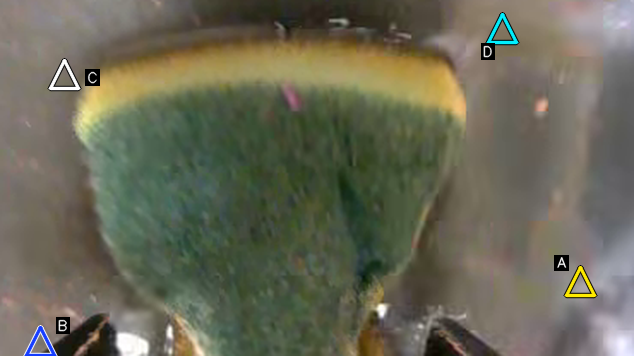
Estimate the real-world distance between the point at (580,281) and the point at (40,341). 10.7 centimetres
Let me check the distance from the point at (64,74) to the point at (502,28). 7.6 centimetres
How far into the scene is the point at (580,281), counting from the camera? 11.3 centimetres
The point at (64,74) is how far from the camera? 9.3 centimetres
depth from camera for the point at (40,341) 10.9 centimetres
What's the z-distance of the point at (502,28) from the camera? 9.6 centimetres
